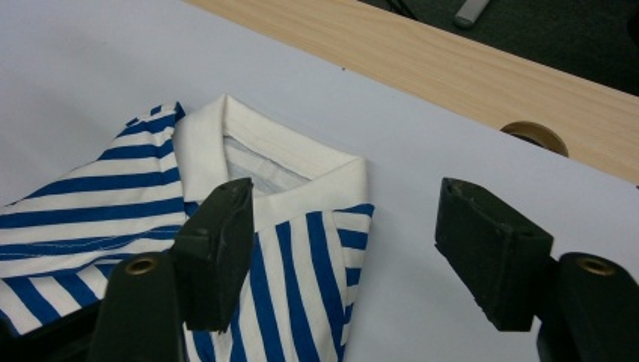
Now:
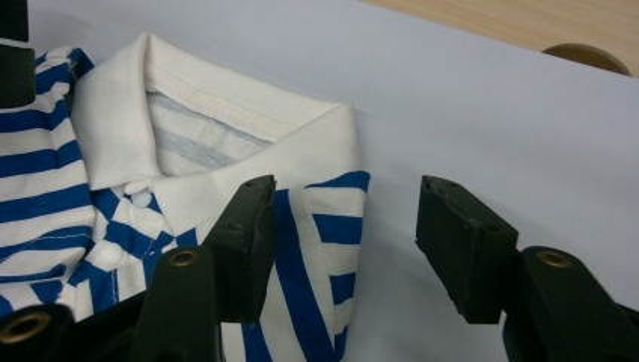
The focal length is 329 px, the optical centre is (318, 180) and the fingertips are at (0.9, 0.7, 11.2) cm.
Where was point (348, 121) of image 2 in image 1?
[363, 169]
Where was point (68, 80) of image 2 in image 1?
[172, 124]
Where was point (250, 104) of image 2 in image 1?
[296, 151]
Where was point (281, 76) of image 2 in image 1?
[317, 131]
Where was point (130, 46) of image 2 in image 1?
[213, 102]
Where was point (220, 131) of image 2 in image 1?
[273, 168]
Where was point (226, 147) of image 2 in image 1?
[277, 179]
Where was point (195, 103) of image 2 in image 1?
[256, 147]
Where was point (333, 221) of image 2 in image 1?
[349, 234]
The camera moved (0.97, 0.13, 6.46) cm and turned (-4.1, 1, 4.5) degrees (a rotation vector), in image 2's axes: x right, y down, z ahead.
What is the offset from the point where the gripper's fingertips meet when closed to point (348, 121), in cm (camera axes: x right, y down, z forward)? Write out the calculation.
In image 1: (363, 169)
Lens distortion: small
Without the rotation = (363, 169) rotated by (4.1, -1, -4.5) degrees = (355, 142)
Disparity in y = 142 − 121 = 21 px
Pixels from centre = 142 − 180 = -38 px
Depth = (focal length × move down − pixels from centre × move ahead) ÷ disparity = (329 × 0.13 − (-38) × 6.46) ÷ 21 = (42.77 − (-245.48)) ÷ 21 = 288.25 ÷ 21 = 13.7 cm
Right of the camera = (x − centre x) × depth ÷ focal length = (348 − 318) × 13.7 ÷ 329 = 1.2 cm
Down from the camera = (y − centre y) × depth ÷ focal length = (121 − 180) × 13.7 ÷ 329 = -2.5 cm
Offset = (right, down, depth) − fingertips = (1.2, -2.5, 13.7) − (0.9, 0.7, 11.2) = (0.3, -3.2, 2.5) cm
Between the fingers? no
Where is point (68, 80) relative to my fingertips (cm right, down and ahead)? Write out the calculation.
In image 1: (172, 124)
Lens distortion: small
Without the rotation = (172, 124) rotated by (4.1, -1, -4.5) degrees = (158, 111)
Disparity in x = 158 − 68 = 90 px
Pixels from centre = 158 − 318 = -160 px
Depth = (focal length × move right − pixels from centre × move ahead) ÷ disparity = (329 × 0.97 − (-160) × 6.46) ÷ 90 = (319.13 − (-1033.6)) ÷ 90 = 1352.73 ÷ 90 = 15.0 cm
Right of the camera ≈ -11.6 cm
Down from the camera ≈ -4.6 cm
Offset = (right, down, depth) − fingertips = (-11.6, -4.6, 15.0) − (0.9, 0.7, 11.2) = (-12.5, -5.3, 3.8) cm
Between the fingers? no
